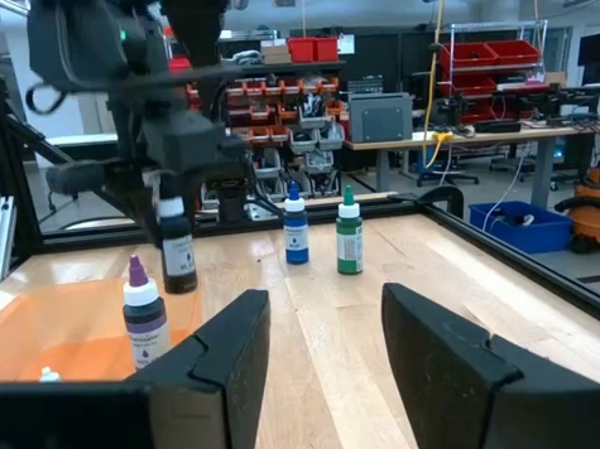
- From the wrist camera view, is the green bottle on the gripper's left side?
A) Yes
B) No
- B
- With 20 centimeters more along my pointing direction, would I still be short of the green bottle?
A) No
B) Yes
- B
